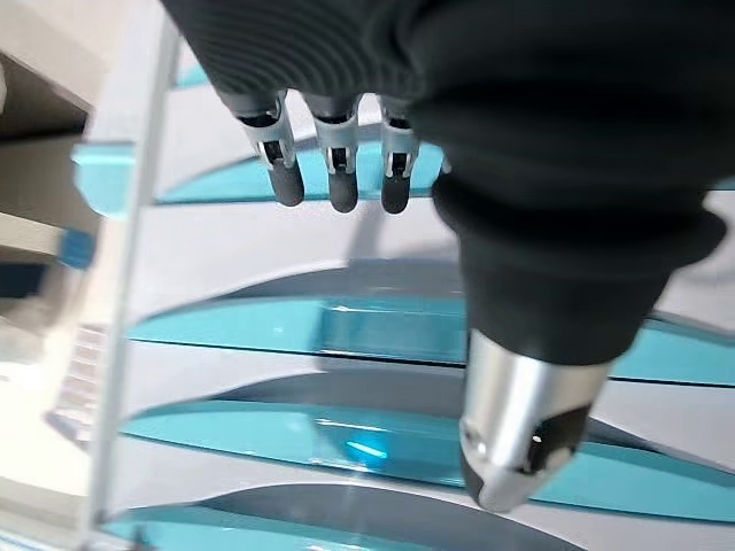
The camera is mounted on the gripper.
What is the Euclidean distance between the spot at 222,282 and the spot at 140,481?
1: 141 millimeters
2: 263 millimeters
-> 1
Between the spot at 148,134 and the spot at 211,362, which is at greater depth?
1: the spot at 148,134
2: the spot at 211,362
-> 1
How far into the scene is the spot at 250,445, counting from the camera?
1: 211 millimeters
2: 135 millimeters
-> 1
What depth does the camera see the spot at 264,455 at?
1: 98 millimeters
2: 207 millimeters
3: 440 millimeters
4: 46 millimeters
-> 2
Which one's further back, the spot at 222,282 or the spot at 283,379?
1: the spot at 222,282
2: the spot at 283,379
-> 1
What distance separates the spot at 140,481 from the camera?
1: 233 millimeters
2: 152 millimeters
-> 1
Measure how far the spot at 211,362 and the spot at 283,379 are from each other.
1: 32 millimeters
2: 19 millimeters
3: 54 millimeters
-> 3
